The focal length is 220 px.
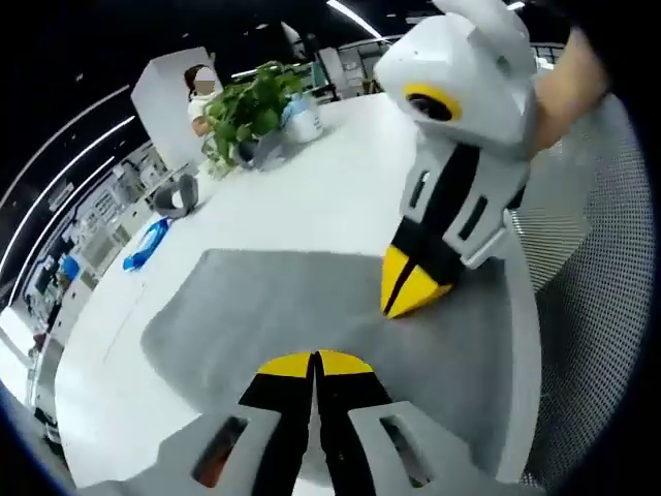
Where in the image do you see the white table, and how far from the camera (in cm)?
(311, 195), 33.7 cm

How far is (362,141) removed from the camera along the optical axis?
1.537ft

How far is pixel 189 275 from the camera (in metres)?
0.291

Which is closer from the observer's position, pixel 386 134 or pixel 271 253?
pixel 271 253

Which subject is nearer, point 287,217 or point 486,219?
point 486,219

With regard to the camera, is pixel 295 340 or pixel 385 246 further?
pixel 385 246

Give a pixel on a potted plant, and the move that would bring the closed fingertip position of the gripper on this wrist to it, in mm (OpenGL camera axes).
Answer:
(248, 109), offset (-203, 445, -366)

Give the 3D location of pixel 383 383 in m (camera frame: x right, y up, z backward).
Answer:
(0.041, -0.089, -0.122)

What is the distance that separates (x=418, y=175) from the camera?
131 mm

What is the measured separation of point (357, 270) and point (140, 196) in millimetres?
3446

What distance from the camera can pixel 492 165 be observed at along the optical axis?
0.084 metres

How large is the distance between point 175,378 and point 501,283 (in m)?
0.329

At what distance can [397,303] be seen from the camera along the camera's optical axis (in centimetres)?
14.2

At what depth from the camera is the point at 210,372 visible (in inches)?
6.47

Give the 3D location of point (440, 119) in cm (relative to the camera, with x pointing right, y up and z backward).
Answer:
(5.4, 6.0, -7.5)

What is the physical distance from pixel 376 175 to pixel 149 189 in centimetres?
334.4

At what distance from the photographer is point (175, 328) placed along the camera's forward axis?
218 millimetres

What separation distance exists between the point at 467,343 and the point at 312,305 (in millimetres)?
132

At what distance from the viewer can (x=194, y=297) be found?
24.8 cm
